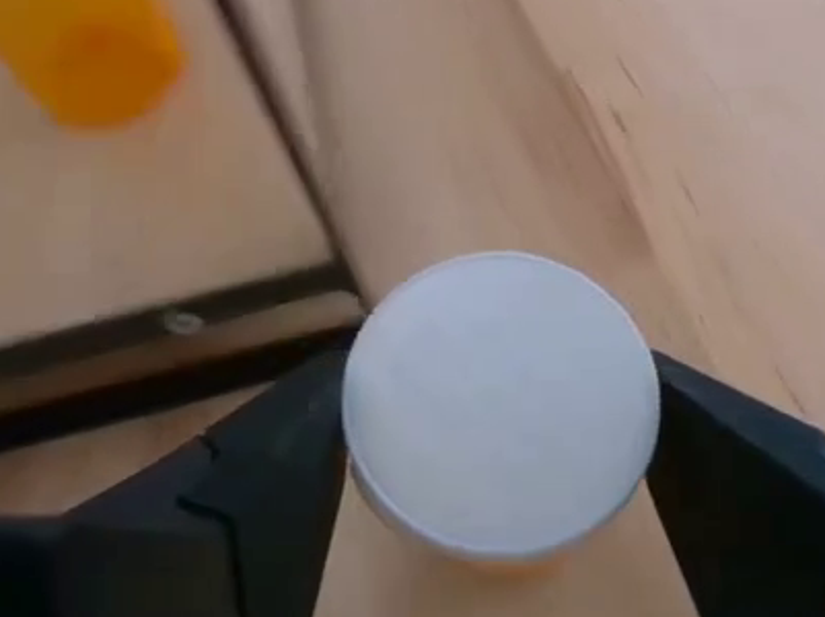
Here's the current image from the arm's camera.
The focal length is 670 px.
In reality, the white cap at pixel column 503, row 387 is 4.3 centimeters wide.
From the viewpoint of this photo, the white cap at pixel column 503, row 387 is 9.2 centimeters away.
